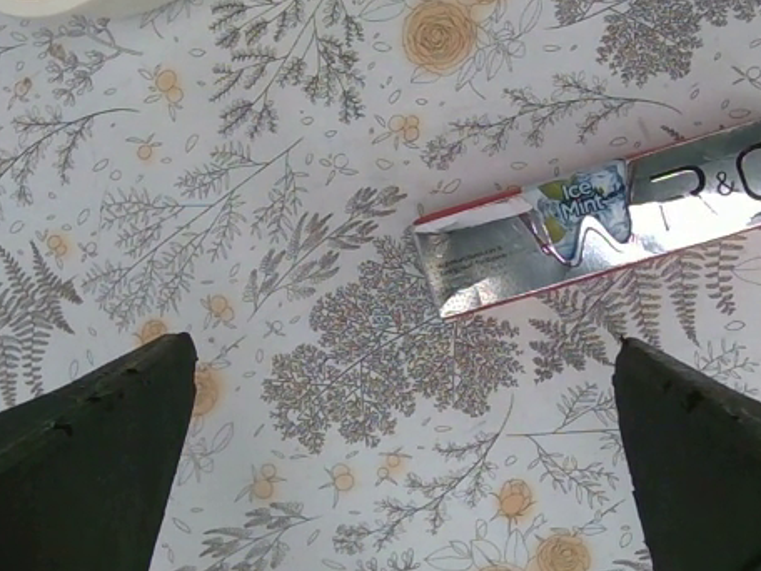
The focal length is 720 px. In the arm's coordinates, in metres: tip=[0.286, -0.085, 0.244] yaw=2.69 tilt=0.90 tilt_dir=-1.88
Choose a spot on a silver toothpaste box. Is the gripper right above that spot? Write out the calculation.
Silver toothpaste box: pixel (633, 209)
Spot straight below the gripper: (472, 303)
Offset right in the picture ≈ 0.072 m
Offset up in the picture ≈ 0.044 m
Picture right, in the arm's axes = (cos(yaw), sin(yaw)) = (cos(2.69), sin(2.69)) = (-0.900, 0.436)
Picture up, in the arm's axes = (-sin(yaw), cos(yaw)) = (-0.436, -0.900)
Move = offset right × picture right + offset up × picture up = 0.072 × (-0.900, 0.436) + 0.044 × (-0.436, -0.900) = (-0.084, -0.008) m
Goal = tip + move = (0.286, -0.085) + (-0.084, -0.008) = (0.202, -0.093) m
Distance to move = √((-0.084)² + (-0.008)²) = 0.084 m
Lined up (within 0.02 m)? 0.084 ≥ 0.02, so no
